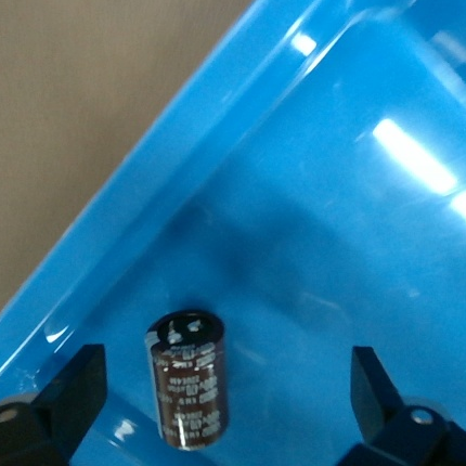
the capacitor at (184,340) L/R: left
